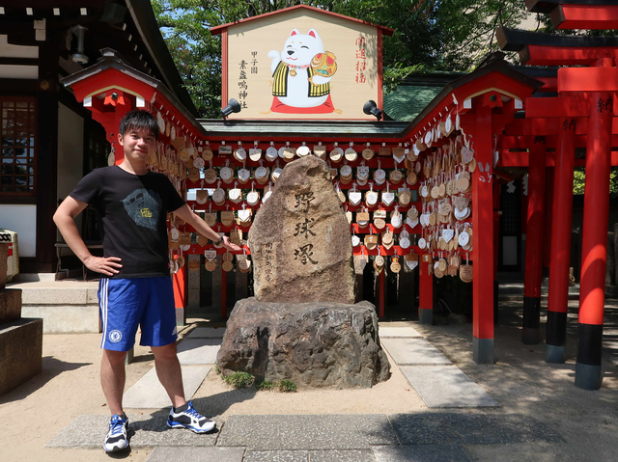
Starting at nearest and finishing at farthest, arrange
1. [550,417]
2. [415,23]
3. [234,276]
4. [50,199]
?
[550,417]
[50,199]
[234,276]
[415,23]

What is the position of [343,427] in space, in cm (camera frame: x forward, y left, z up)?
(280, -25, -146)

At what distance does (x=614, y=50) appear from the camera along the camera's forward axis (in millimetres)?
3668

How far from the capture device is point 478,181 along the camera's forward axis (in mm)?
4168

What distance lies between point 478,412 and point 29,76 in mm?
7947

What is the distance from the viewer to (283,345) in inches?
140

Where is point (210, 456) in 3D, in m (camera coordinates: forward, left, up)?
(2.42, 0.63, -1.45)

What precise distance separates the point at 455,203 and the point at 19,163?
6826 millimetres

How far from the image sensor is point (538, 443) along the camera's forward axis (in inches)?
104

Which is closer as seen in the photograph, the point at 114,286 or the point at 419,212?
the point at 114,286

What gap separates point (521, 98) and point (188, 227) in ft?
15.7

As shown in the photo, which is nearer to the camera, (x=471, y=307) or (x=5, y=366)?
(x=5, y=366)

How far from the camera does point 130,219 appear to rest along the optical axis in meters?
2.50

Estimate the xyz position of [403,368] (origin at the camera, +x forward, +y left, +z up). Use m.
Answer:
(4.11, -1.03, -1.51)

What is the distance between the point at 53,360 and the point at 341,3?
42.4 feet

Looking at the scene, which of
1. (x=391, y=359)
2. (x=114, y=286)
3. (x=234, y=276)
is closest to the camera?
(x=114, y=286)

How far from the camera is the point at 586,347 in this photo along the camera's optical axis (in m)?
3.60

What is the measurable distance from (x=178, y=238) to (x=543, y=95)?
5929 mm

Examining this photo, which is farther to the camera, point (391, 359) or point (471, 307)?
point (471, 307)

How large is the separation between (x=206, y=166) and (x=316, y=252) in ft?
9.78

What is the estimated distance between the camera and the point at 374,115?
6746 mm

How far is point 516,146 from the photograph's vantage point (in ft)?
17.1

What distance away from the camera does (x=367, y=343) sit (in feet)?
11.9
